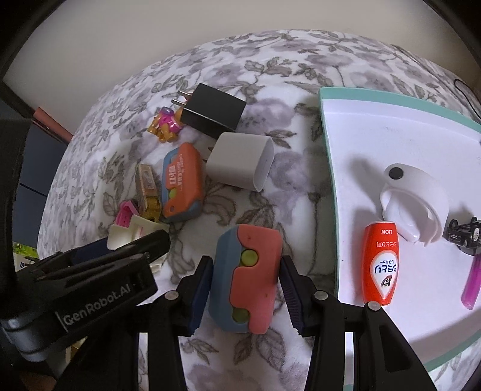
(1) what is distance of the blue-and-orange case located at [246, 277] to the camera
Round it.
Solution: It's 10 centimetres away.
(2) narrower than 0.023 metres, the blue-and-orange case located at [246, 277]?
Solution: No
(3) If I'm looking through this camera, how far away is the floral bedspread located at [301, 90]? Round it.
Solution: Around 16 centimetres.
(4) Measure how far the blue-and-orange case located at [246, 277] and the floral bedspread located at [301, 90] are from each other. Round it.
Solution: My estimate is 19 centimetres.
